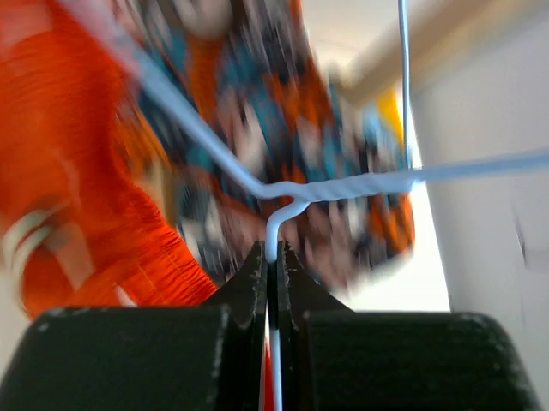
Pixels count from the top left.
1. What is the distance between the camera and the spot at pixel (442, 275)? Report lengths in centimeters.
Roughly 87.8 centimeters.
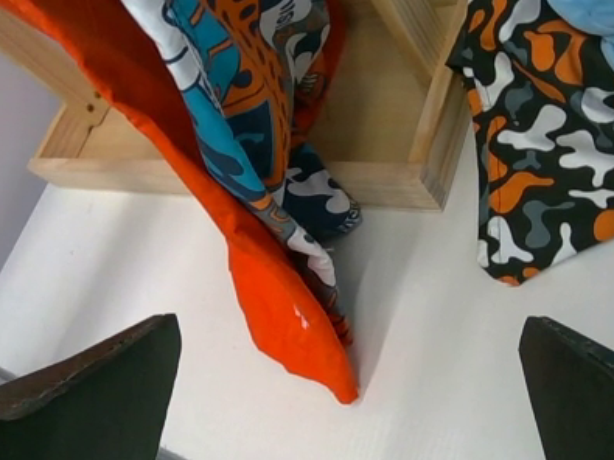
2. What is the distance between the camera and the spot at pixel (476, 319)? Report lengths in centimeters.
Roughly 44.1 centimeters.
